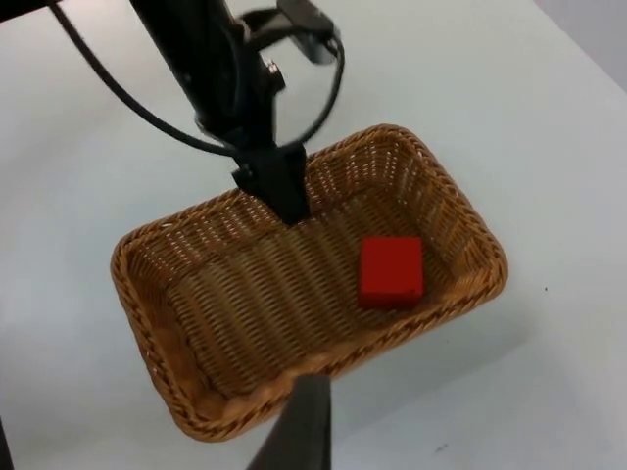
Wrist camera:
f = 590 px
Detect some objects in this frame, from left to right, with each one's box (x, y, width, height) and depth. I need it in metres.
1. brown wicker basket: [112, 125, 395, 316]; 0.538 m
2. red cube: [358, 237, 65, 72]; 0.490 m

